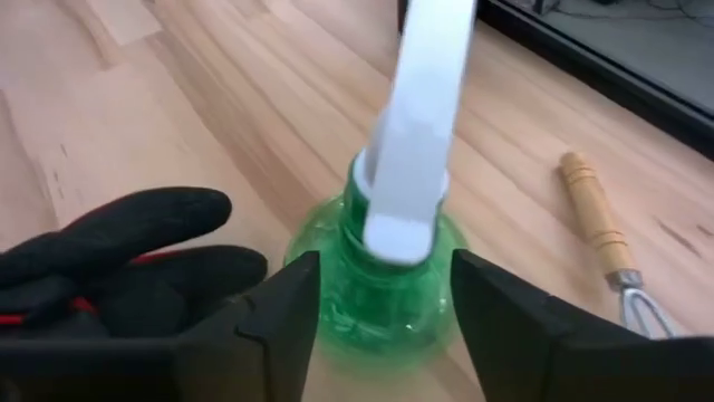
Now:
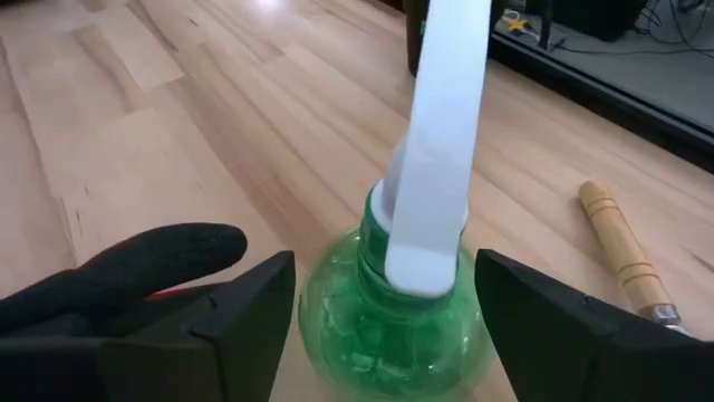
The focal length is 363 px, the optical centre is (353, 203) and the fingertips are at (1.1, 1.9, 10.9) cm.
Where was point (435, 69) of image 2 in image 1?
[420, 36]
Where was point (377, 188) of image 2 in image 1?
[360, 157]
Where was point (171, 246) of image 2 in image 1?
[156, 210]
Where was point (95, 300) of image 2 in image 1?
[81, 263]
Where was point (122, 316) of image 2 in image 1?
[109, 279]
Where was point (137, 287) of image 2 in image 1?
[123, 251]
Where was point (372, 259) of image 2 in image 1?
[353, 226]
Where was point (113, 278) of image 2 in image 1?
[98, 241]
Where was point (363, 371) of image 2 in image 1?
[344, 330]
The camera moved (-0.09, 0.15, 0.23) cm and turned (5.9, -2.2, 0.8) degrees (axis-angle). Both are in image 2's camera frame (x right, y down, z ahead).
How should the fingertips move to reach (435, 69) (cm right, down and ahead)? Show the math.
Match in image 1: (420, 36)
Lens distortion: small
With the camera's turn undone = (420, 36) rotated by (-5.9, 2.2, -0.8) degrees = (429, 77)
Shift in y = 77 - 69 = 8 px, too small to triangulate
Estimated depth ≈ 7.4 cm
Right of the camera = (x - centre x) × depth / focal length = (435 - 353) × 7.4 / 363 = 1.7 cm
Down from the camera = (y - centre y) × depth / focal length = (69 - 203) × 7.4 / 363 = -2.7 cm
From the fingertips = (right, down, depth) - fingertips = (1.7, -2.7, 7.4) - (1.1, 1.9, 10.9) = (0.6, -4.6, -3.5) cm
Between the fingers? no
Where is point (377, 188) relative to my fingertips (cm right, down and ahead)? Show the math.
Match in image 1: (360, 157)
Lens distortion: small
With the camera's turn undone = (360, 157) rotated by (-5.9, 2.2, -0.8) degrees = (373, 194)
Shift in y = 194 - 188 = 6 px, too small to triangulate
Estimated depth ≈ 10.4 cm
Right of the camera = (x - centre x) × depth / focal length = (377 - 353) × 10.4 / 363 = 0.7 cm
Down from the camera = (y - centre y) × depth / focal length = (188 - 203) × 10.4 / 363 = -0.4 cm
From the fingertips = (right, down, depth) - fingertips = (0.7, -0.4, 10.4) - (1.1, 1.9, 10.9) = (-0.4, -2.3, -0.5) cm
Between the fingers? no
